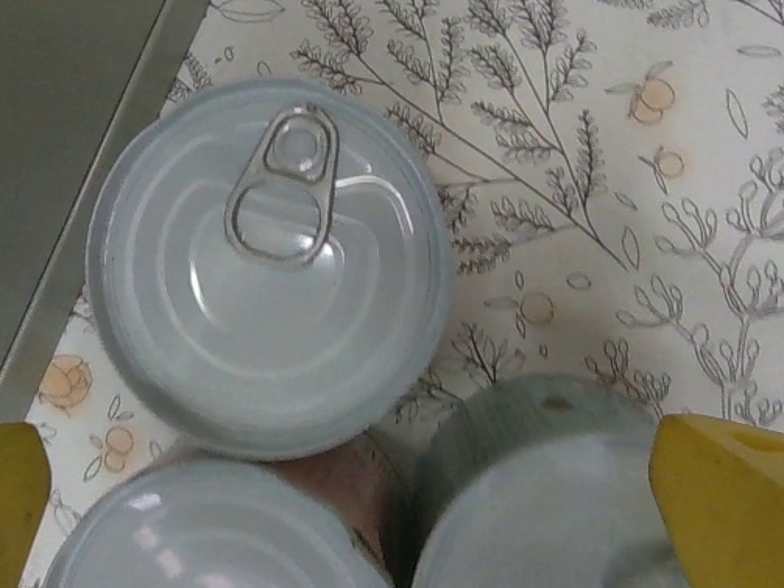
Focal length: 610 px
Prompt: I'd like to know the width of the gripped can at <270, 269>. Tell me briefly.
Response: Close to 0.073 meters.

